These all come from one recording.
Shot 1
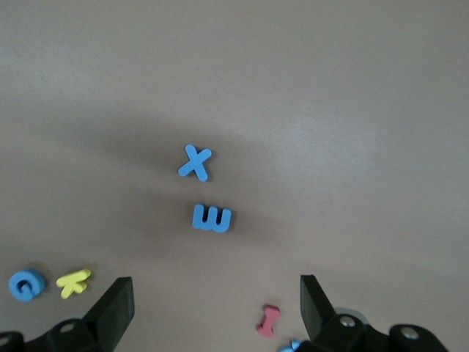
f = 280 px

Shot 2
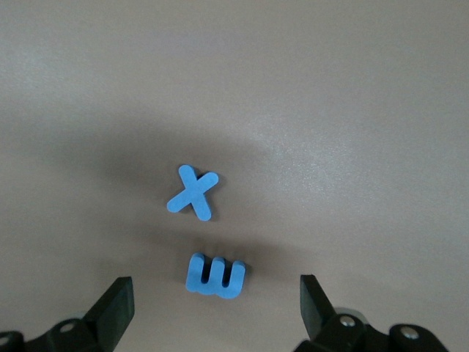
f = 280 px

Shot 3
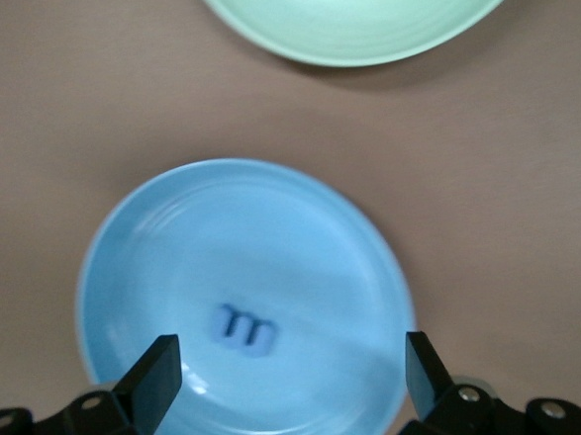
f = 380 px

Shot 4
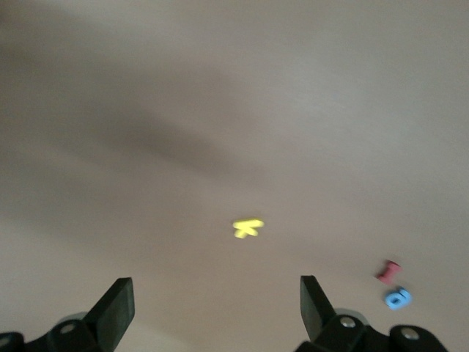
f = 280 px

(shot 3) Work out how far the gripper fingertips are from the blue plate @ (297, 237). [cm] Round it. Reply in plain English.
Straight-line range from the fingertips to the blue plate @ (297, 237): 8 cm.
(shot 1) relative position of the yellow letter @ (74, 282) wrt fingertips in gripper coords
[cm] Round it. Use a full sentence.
The end effector reaches the yellow letter @ (74, 282) with its fingertips after moving 16 cm left, 6 cm down and 12 cm forward.
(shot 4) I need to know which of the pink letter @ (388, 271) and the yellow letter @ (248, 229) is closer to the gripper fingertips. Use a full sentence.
Given the pink letter @ (388, 271) and the yellow letter @ (248, 229), the closer one to the gripper is the yellow letter.
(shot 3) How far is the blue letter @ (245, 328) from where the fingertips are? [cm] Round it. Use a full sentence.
The straight-line distance between the gripper tips and the blue letter @ (245, 328) is 9 cm.
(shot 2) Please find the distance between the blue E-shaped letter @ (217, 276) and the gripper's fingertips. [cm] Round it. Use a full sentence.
From the fingertips, the distance to the blue E-shaped letter @ (217, 276) comes to 2 cm.
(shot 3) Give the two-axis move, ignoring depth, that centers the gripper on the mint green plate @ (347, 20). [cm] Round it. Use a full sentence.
The in-plane displacement between the gripper axis and the mint green plate @ (347, 20) amounts to 3 cm right and 15 cm up.
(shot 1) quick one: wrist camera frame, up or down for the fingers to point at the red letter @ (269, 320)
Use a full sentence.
As shown by the wrist cam, the gripper reaches the red letter @ (269, 320) in aim by moving down.
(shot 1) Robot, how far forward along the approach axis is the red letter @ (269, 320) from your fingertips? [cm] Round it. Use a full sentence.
Measured along the approach axis, the fingertips are short of the red letter @ (269, 320) by 12 cm.
